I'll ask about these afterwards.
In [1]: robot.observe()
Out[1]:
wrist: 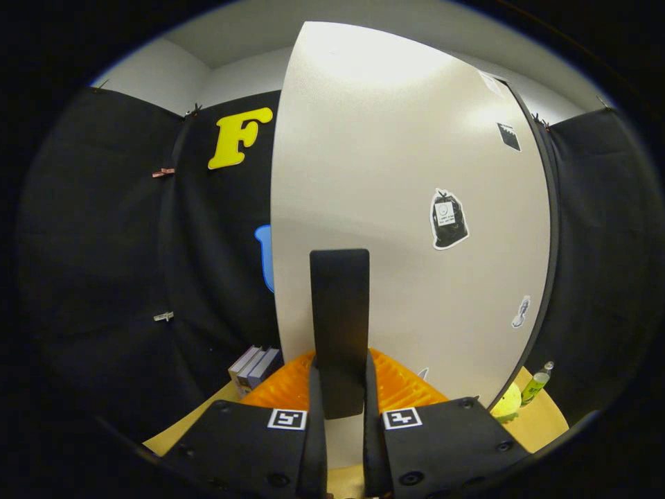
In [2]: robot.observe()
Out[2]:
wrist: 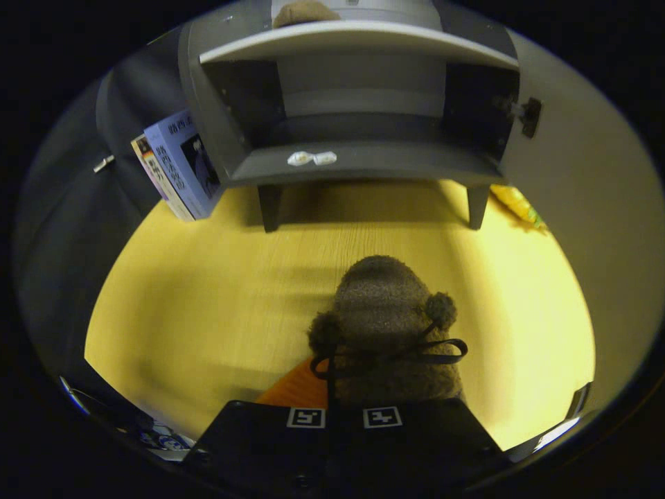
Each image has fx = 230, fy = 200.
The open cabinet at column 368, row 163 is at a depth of 227 mm.
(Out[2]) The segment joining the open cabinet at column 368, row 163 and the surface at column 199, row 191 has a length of 324 mm.
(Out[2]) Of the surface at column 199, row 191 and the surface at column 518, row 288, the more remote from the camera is the surface at column 199, row 191.
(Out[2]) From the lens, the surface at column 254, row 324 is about 248 mm away.
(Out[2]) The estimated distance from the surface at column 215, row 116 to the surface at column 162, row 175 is 205 mm.
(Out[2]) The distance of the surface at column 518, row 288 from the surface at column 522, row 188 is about 159 mm.
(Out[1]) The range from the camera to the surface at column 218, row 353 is 807 mm.
